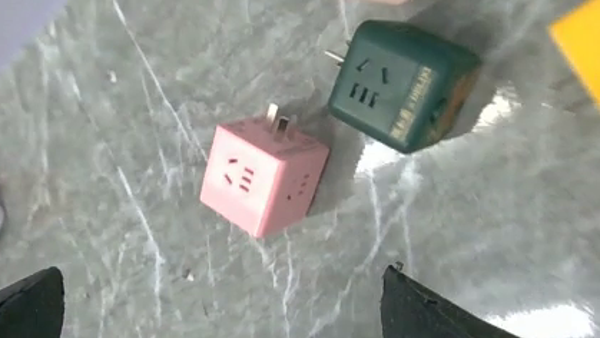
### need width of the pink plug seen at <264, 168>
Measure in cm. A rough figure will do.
8 centimetres

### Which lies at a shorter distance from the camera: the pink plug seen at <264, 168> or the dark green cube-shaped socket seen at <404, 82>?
the dark green cube-shaped socket

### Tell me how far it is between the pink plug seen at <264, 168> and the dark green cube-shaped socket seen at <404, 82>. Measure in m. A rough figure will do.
0.10 metres

